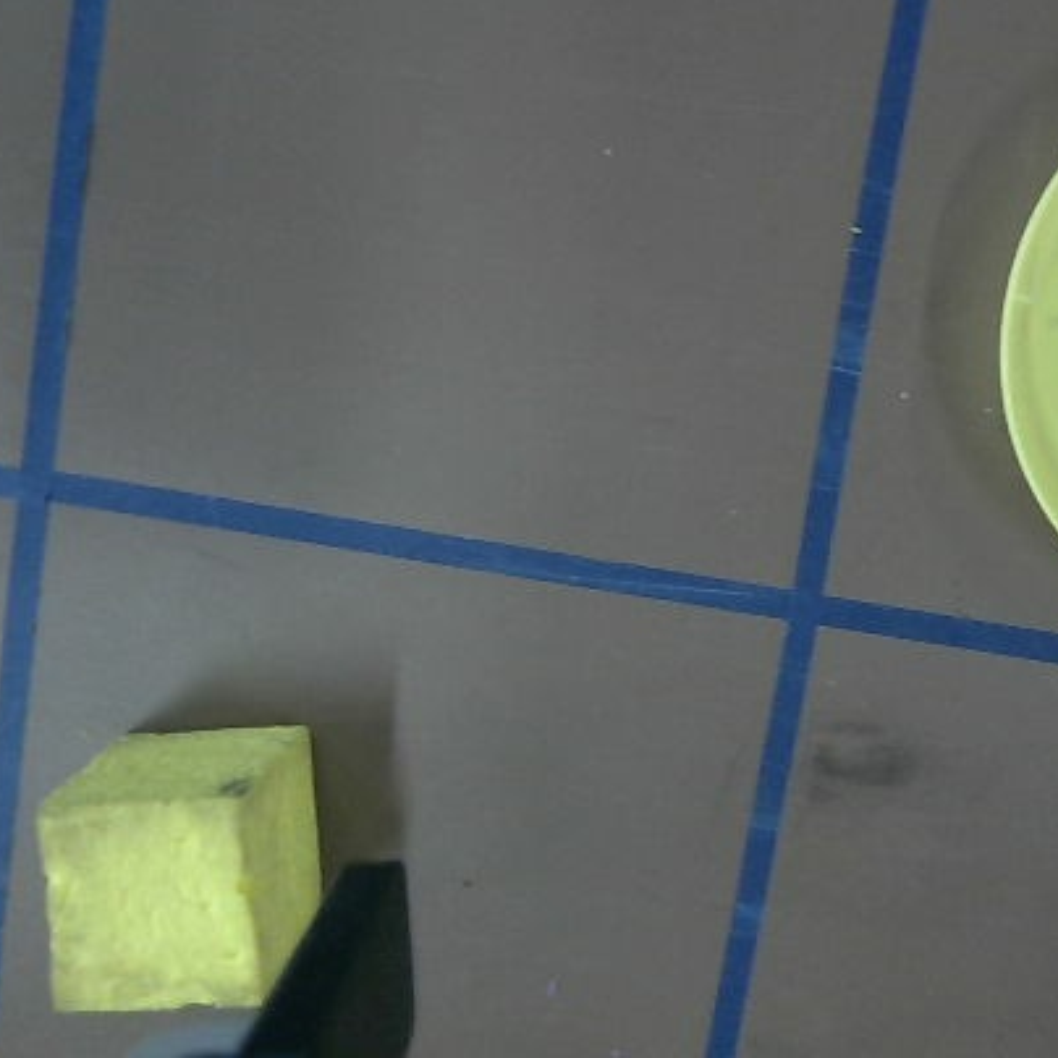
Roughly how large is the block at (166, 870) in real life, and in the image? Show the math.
Physical span ≈ 7.7 cm
Opposite edges: (48, 877), (317, 862)
Span in pixels = √((317 - 48)² + (877 - 862)²) = 269 px
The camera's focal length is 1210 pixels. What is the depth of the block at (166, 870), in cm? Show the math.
Distance = focal length × physical span / span in pixels = 1210 × 7.7 / 269 = 34.6 cm
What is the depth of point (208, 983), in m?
0.334
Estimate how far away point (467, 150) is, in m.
0.365
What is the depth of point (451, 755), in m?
0.389
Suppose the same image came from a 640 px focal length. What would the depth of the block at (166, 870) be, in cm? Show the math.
Distance = focal length × physical span / span in pixels = 640 × 7.7 / 269 = 18.3 cm
